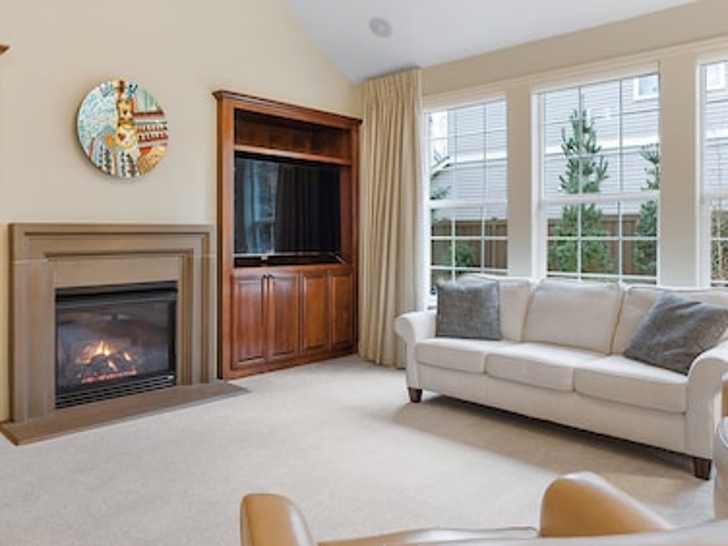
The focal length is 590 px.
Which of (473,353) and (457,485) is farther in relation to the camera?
(473,353)

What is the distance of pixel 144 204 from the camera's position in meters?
4.23

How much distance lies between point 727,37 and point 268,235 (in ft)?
11.6

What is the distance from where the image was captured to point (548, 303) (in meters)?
4.33

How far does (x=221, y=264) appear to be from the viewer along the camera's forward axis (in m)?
4.72

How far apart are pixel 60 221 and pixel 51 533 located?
2126mm

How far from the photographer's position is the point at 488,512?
2724 mm

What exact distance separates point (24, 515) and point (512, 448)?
2.52m

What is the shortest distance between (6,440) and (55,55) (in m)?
2.45

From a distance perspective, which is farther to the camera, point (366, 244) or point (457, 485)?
point (366, 244)

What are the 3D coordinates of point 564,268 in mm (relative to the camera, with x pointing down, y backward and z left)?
(-55, -4843, -1532)

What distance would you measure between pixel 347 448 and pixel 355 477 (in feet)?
1.30

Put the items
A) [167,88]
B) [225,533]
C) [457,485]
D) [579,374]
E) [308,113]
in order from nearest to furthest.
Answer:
[225,533] → [457,485] → [579,374] → [167,88] → [308,113]

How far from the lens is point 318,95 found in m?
5.45

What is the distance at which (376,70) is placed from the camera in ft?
18.2

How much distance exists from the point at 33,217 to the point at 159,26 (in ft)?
5.74

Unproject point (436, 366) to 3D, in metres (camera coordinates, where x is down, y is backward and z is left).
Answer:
(0.63, -4.23, -0.48)

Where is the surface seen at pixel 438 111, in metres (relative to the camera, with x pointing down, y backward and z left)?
(-1.49, -5.42, -0.66)

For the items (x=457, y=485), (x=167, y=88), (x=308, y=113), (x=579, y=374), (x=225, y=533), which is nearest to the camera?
(x=225, y=533)

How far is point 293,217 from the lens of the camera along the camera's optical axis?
533 cm

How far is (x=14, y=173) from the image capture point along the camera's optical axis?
3.50m

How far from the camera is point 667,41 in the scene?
4.14 metres

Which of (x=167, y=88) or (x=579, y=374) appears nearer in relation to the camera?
(x=579, y=374)
